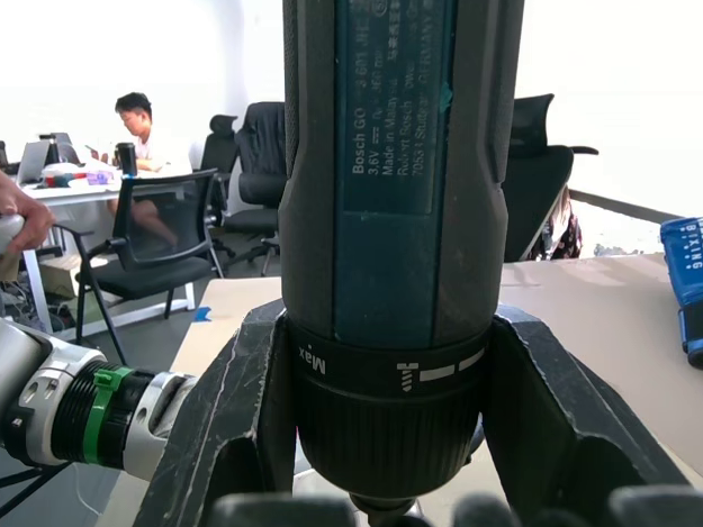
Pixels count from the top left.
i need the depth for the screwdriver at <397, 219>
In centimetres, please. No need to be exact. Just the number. 6
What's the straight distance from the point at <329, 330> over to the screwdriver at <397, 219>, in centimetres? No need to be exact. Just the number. 2
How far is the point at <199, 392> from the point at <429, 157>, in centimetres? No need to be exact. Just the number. 5
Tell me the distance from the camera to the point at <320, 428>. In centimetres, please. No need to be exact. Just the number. 8
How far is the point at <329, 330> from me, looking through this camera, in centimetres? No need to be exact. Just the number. 7
